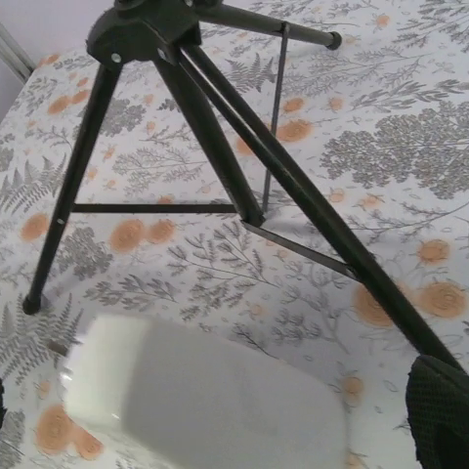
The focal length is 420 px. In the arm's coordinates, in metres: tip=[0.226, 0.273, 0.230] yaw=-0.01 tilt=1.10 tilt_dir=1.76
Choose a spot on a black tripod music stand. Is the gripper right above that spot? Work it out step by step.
Black tripod music stand: at (147, 29)
Going straight down, the gripper lands: below the image
Gap right in the image ≈ -0.031 m
Gap up in the image ≈ 0.173 m
Image right, in the arm's axes = (cos(yaw), sin(yaw)) = (cos(-0.01), sin(-0.01)) = (1.000, -0.010)
Image up, in the arm's axes = (-sin(yaw), cos(yaw)) = (0.010, 1.000)
Move = gap right × image right + gap up × image up = -0.031 × (1.000, -0.010) + 0.173 × (0.010, 1.000) = (-0.029, 0.173) m
Target = tip + move = (0.226, 0.273) + (-0.029, 0.173) = (0.197, 0.446) m
Distance to move = √((-0.029)² + 0.173²) = 0.175 m
Lined up (within 0.02 m)? 0.175 ≥ 0.02, so no
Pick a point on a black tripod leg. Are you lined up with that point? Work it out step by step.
Black tripod leg: at (106, 78)
Going straight down, the gripper lands: below the image
Gap right in the image ≈ -0.070 m
Gap up in the image ≈ 0.185 m
Image right, in the arm's axes = (cos(yaw), sin(yaw)) = (cos(-0.01), sin(-0.01)) = (1.000, -0.010)
Image up, in the arm's axes = (-sin(yaw), cos(yaw)) = (0.010, 1.000)
Move = gap right × image right + gap up × image up = -0.070 × (1.000, -0.010) + 0.185 × (0.010, 1.000) = (-0.068, 0.186) m
Target = tip + move = (0.226, 0.273) + (-0.068, 0.186) = (0.158, 0.459) m
Distance to move = √((-0.068)² + 0.186²) = 0.198 m
Lined up (within 0.02 m)? 0.198 ≥ 0.02, so no
